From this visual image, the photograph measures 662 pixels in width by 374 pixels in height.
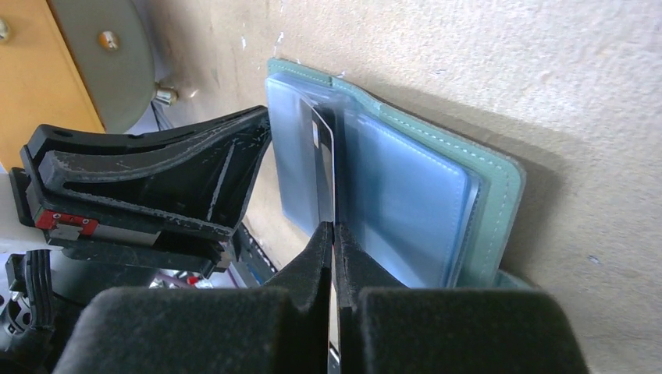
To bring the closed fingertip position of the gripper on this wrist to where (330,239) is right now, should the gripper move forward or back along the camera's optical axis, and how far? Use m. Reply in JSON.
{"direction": "back", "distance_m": 0.030}

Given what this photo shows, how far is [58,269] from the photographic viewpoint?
163 millimetres

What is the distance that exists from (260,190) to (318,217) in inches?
5.79

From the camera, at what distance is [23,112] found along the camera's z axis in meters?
0.29

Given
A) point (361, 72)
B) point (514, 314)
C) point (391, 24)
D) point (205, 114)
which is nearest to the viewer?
point (514, 314)

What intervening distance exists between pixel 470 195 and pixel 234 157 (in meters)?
0.15

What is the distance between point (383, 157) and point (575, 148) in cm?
6.2

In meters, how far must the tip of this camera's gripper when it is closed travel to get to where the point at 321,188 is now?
0.03

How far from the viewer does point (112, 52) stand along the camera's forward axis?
0.38 m

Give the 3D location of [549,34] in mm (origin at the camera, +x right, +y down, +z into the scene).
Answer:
(52, -39, 82)

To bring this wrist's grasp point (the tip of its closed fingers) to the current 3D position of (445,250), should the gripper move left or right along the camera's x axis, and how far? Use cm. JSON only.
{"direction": "right", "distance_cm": 4.0}

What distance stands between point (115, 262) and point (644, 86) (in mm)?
197

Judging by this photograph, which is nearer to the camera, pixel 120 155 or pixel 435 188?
pixel 435 188

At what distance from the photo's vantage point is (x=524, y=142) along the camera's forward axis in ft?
0.32

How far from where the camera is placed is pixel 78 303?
0.17m

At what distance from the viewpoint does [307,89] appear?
160 mm

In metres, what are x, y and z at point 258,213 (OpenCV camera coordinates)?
(-0.081, 0.022, 0.346)

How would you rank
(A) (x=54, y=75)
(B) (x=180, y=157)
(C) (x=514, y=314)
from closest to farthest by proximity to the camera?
(C) (x=514, y=314), (B) (x=180, y=157), (A) (x=54, y=75)

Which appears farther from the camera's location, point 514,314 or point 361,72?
point 361,72

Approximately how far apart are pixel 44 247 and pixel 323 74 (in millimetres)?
138

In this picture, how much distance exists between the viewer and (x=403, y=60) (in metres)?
0.12

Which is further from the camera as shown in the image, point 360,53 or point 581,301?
point 360,53

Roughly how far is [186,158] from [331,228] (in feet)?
0.31

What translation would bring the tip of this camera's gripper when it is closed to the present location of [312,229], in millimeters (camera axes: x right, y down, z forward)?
(-12, 6, 43)

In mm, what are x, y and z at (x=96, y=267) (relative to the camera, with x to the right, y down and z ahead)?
(-118, 37, 165)

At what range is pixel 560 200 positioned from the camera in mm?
94

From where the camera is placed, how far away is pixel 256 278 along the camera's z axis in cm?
42.2
